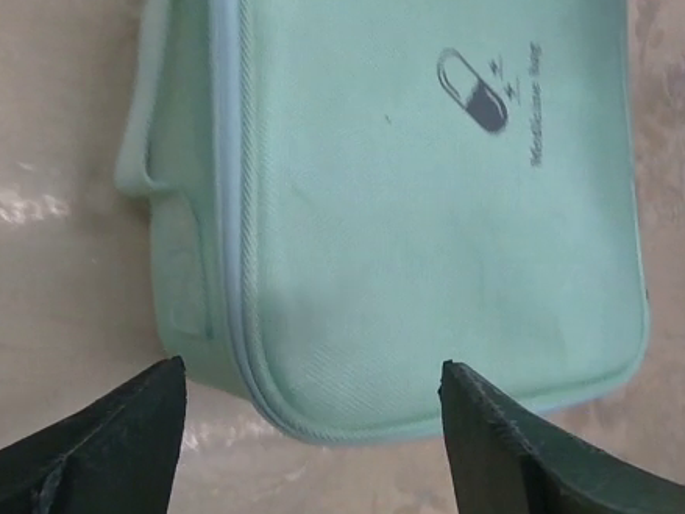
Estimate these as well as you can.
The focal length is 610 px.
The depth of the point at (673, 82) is 51.4 cm.
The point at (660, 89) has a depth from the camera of 50.1 cm.
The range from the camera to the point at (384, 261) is 20.2 cm.
